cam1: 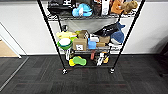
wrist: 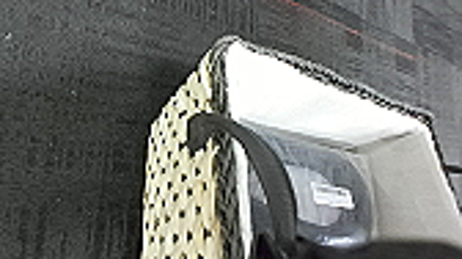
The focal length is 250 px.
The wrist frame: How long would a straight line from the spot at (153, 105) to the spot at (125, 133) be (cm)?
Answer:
5.7 centimetres
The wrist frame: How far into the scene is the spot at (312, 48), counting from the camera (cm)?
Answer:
55.9 centimetres
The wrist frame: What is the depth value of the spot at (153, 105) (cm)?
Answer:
36.9 centimetres
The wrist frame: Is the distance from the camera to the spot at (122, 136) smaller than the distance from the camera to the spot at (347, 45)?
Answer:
Yes
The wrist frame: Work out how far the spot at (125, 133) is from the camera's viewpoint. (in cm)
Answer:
34.6 centimetres
